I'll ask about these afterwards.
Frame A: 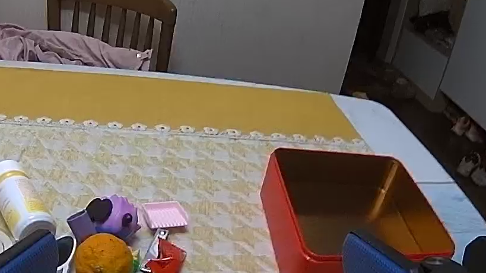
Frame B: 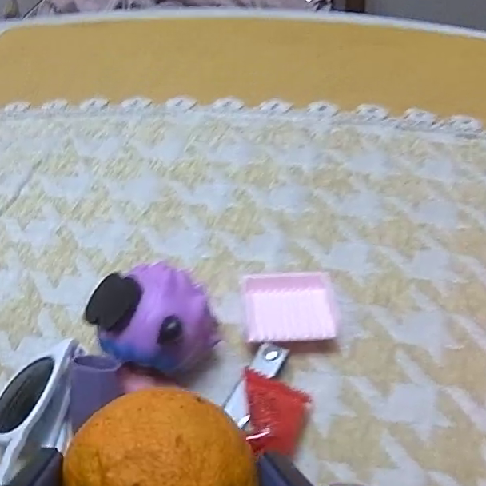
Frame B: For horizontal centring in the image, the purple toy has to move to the right.
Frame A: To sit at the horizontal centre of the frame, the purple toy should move right.
